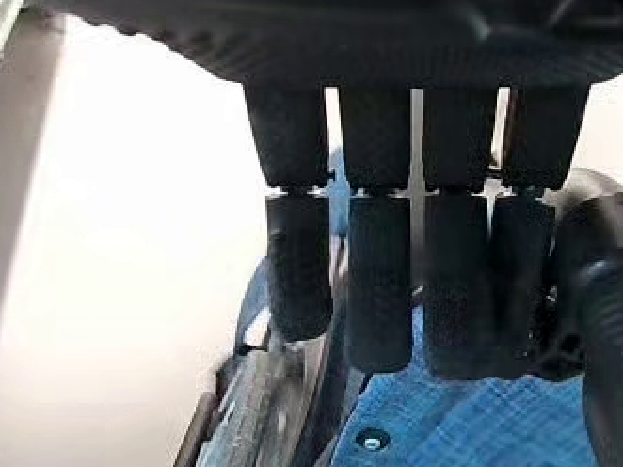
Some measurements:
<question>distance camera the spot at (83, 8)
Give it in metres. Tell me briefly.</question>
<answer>The z-distance from the camera to the spot at (83, 8) is 0.065 metres.</answer>
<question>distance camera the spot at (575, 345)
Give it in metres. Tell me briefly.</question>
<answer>The z-distance from the camera to the spot at (575, 345) is 0.098 metres.</answer>
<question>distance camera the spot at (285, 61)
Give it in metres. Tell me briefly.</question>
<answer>The z-distance from the camera to the spot at (285, 61) is 0.069 metres.</answer>
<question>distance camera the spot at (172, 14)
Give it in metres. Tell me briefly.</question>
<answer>The z-distance from the camera to the spot at (172, 14) is 0.064 metres.</answer>
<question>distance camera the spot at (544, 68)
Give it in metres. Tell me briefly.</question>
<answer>The z-distance from the camera to the spot at (544, 68) is 0.060 metres.</answer>
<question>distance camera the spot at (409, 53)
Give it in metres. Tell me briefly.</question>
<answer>The z-distance from the camera to the spot at (409, 53) is 0.061 metres.</answer>
